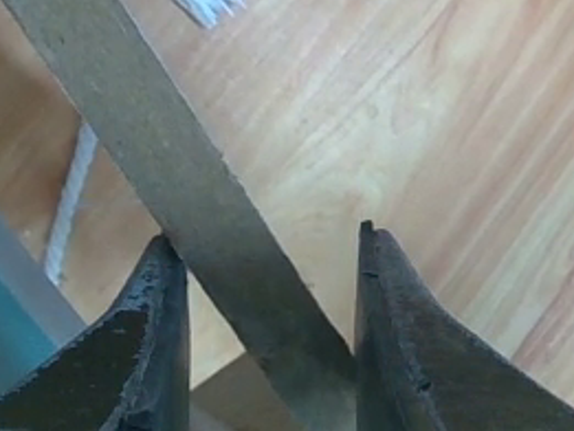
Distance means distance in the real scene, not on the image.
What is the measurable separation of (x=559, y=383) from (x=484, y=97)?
0.131 meters

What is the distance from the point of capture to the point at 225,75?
317 millimetres

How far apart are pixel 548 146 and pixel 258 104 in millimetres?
122

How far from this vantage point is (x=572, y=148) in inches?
14.80

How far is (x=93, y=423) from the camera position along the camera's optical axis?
0.076 m

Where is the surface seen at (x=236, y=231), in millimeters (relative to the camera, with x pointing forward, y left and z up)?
(127, 7, -2)

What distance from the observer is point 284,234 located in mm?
341

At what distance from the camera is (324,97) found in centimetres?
33.2

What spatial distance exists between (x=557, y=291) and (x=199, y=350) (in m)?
0.152

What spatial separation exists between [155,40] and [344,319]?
0.416 ft

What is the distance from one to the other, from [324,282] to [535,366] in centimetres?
10.6

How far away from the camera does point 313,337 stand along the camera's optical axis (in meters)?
0.133

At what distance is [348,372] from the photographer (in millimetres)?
135

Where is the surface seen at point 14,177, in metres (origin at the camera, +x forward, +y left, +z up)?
(0.301, 0.086, 0.013)

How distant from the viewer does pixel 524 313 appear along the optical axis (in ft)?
1.276

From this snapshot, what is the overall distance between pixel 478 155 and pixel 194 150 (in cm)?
25.4

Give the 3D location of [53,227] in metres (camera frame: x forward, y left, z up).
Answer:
(0.309, 0.075, -0.003)

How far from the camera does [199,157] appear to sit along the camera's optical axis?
12.2cm
